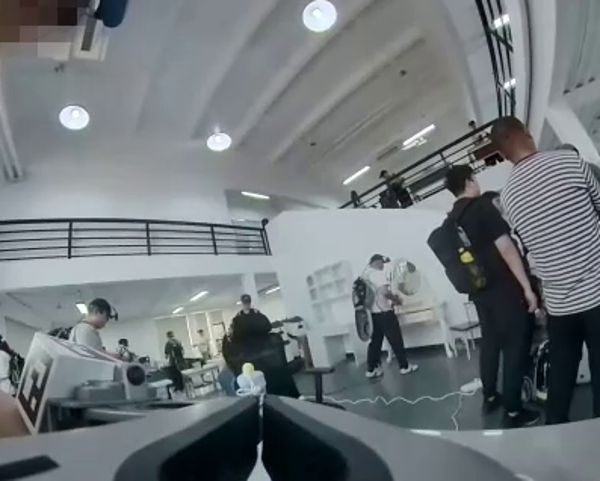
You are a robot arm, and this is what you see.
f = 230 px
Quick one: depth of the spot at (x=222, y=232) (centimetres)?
558.9 cm.
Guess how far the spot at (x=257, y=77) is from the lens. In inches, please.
198.7 in.
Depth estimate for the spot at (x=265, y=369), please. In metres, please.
1.456 m.
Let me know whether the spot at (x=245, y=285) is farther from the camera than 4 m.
Yes.
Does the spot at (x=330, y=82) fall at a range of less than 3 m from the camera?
No.
